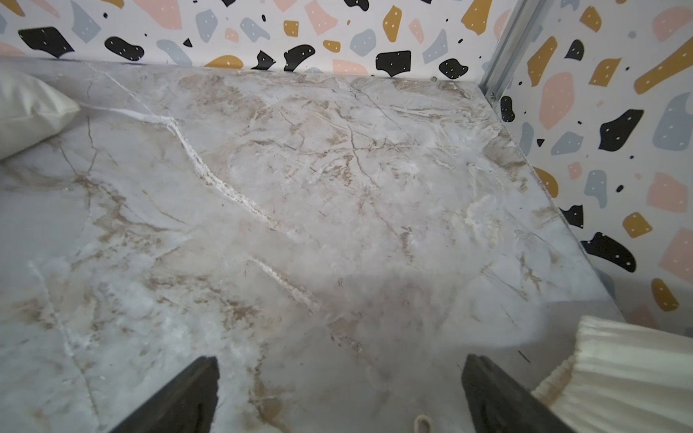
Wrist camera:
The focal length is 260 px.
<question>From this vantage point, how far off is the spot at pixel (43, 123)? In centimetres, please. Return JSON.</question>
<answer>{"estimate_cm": 24.7}</answer>
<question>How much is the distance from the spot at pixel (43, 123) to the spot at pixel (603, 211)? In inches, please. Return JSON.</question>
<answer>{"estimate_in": 22.1}</answer>
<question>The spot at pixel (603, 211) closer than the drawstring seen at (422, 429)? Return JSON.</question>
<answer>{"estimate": false}</answer>
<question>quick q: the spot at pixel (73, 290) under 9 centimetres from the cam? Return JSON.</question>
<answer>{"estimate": false}</answer>
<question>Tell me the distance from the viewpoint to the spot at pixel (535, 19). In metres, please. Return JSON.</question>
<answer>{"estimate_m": 0.350}</answer>
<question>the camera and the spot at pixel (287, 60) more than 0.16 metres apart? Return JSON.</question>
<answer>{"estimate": true}</answer>
